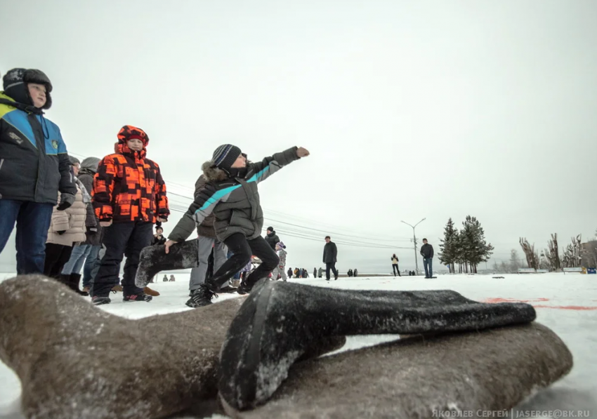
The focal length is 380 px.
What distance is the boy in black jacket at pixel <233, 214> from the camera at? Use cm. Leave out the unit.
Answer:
270.3
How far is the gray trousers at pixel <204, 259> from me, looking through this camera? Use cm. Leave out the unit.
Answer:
338.9
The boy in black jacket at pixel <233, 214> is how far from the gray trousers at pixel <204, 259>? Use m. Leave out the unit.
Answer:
0.886
